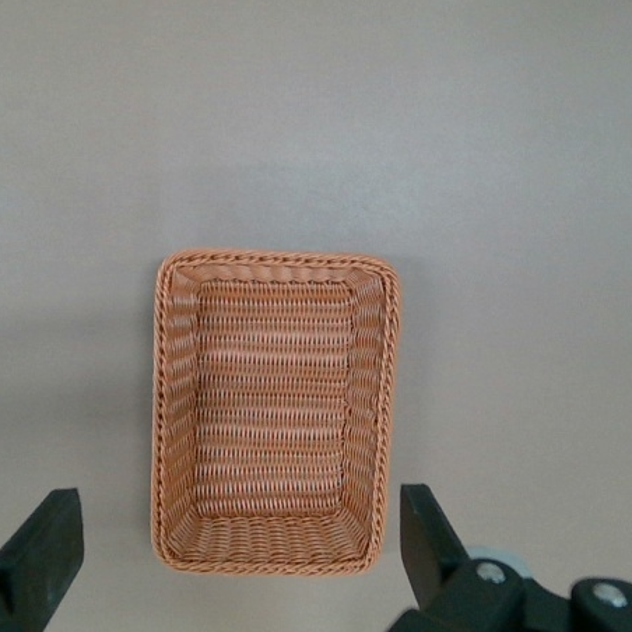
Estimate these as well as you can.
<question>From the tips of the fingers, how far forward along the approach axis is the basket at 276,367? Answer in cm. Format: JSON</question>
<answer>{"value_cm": 43.3}</answer>
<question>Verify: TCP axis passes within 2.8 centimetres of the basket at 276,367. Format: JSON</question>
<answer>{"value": false}</answer>
